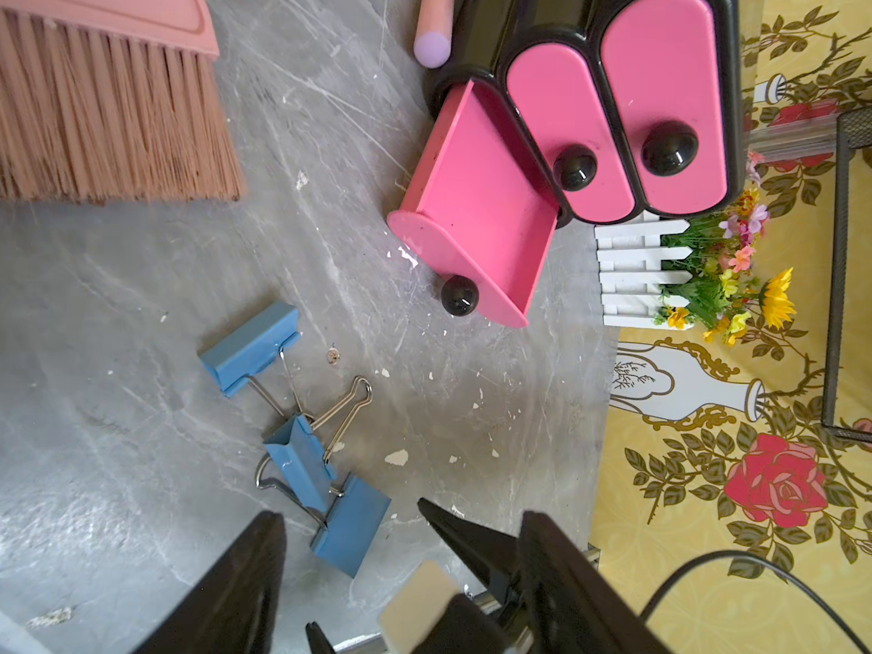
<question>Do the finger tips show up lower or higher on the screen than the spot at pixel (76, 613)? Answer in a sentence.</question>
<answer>The finger tips are higher in the shot.</answer>
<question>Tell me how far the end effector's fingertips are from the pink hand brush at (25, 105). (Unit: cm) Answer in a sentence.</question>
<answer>The pink hand brush at (25, 105) is located 18.5 centimeters from the end effector's fingertips.</answer>
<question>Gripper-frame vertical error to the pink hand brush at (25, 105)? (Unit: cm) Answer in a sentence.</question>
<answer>In the gripper frame, the vertical correction needed to align with the pink hand brush at (25, 105) is 9.0 centimeters up.</answer>
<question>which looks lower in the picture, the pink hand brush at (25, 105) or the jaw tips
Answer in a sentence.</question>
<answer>The jaw tips are lower in the picture.</answer>
